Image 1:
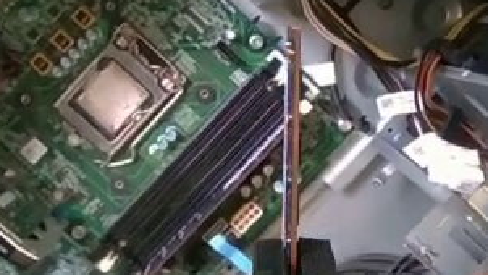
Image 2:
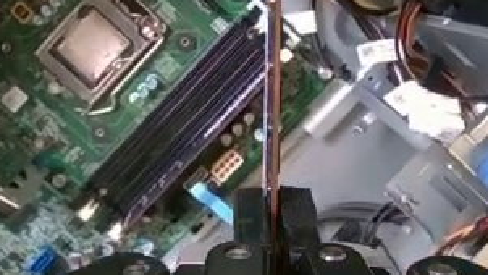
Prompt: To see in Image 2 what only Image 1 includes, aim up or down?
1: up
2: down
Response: 1

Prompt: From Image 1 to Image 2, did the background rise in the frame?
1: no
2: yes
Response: 2

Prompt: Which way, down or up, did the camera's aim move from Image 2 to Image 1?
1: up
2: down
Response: 1

